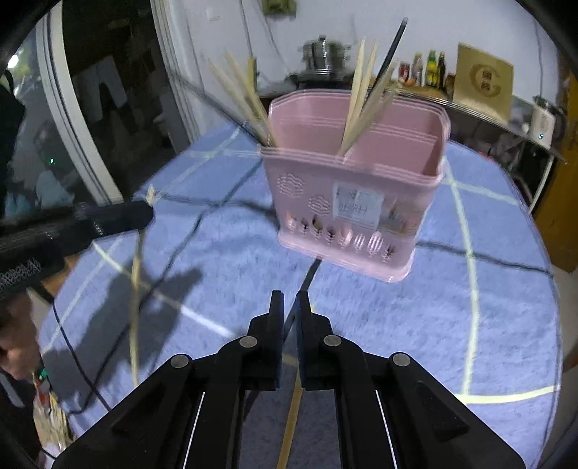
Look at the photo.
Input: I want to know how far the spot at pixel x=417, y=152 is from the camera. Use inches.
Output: 5.6
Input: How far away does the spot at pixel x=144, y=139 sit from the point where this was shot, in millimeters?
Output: 2589
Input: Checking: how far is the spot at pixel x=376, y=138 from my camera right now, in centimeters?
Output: 15.4
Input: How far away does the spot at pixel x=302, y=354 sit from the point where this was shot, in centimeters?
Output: 7.6
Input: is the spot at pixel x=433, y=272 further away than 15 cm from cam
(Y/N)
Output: Y
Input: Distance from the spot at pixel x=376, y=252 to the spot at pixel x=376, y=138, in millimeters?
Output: 98
